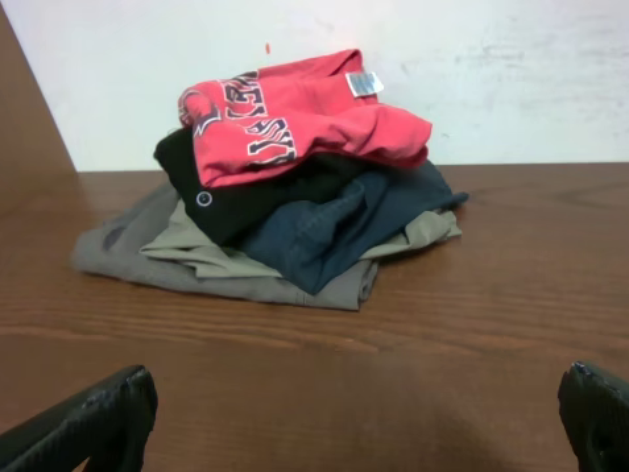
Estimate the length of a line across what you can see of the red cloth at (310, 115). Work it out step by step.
True size: about 17.6 cm
Edges: (194, 127), (393, 107)
Size in the image = sqrt((393 - 194)^2 + (127 - 107)^2) = 200 px
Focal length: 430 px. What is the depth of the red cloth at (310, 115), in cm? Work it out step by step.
Depth = focal length * true size / size in the image = 430 * 17.6 / 200 = 37.8 cm
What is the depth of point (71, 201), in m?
0.58
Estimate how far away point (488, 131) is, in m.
0.57
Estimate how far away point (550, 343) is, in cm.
31.6
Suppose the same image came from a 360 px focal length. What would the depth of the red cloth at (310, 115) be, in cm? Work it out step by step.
Depth = focal length * true size / size in the image = 360 * 17.6 / 200 = 31.7 cm
